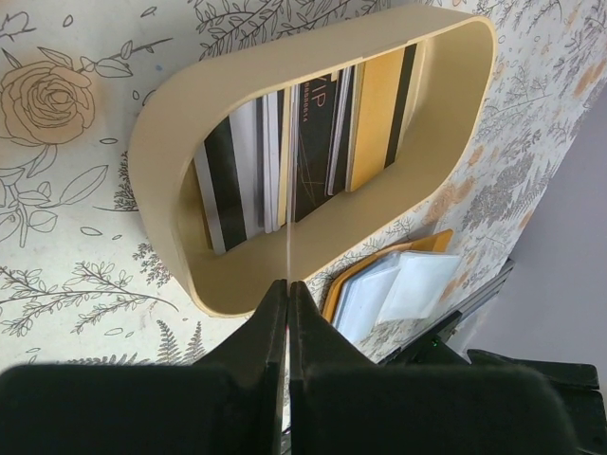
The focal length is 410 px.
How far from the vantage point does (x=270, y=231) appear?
208 mm

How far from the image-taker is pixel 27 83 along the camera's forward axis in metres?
0.118

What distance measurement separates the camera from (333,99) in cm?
19.2

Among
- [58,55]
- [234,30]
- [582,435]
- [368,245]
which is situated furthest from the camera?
[582,435]

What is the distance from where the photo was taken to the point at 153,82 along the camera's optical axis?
0.472 ft

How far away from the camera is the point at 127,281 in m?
0.181

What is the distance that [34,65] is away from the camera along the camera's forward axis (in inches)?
4.61

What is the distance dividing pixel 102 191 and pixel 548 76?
0.424 metres

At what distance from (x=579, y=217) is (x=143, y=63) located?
747mm

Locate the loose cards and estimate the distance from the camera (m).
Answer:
(312, 143), 0.199 m

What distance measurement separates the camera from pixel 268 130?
0.579 feet

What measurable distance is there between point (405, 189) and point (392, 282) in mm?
134

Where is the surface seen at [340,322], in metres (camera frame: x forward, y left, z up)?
(0.336, -0.030, -0.079)

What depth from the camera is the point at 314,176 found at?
21.4 centimetres

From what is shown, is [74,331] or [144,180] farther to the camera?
[74,331]

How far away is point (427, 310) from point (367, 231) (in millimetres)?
230

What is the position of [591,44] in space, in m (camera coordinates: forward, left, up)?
(0.440, -0.307, 0.196)

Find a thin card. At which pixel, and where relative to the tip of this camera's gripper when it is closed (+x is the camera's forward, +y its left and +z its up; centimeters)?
[290, 217], offset (6.7, 0.1, 2.6)

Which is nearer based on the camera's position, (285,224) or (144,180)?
(144,180)
